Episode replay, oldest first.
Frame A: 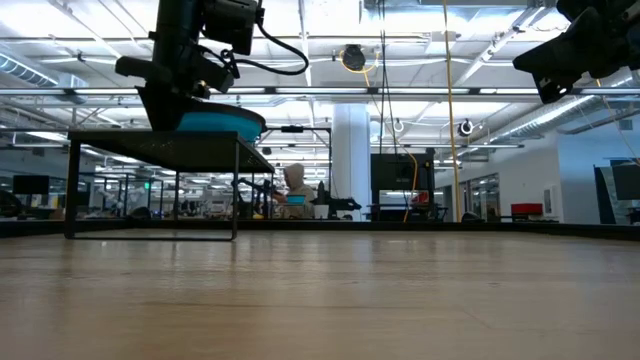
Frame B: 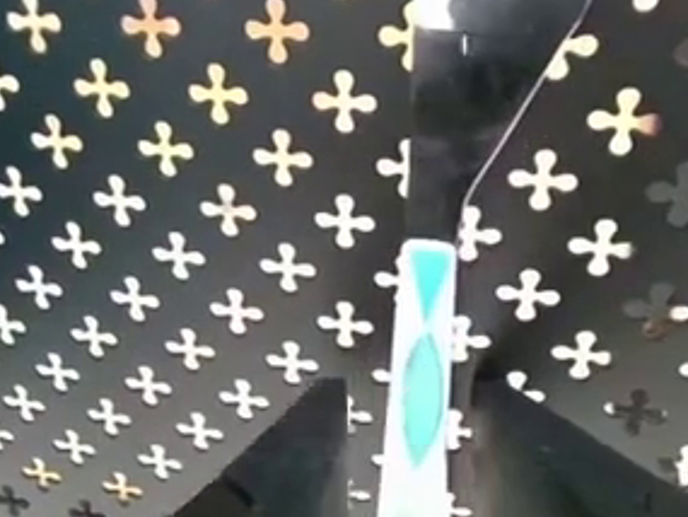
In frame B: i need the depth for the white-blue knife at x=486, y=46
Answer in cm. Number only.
8.5
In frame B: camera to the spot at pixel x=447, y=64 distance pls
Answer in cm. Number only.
8.6
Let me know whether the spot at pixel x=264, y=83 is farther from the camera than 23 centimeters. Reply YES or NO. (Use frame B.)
NO
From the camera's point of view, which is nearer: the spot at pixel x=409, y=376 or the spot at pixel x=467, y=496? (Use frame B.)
spot at pixel x=409, y=376
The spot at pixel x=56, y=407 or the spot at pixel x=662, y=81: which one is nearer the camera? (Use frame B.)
spot at pixel x=662, y=81
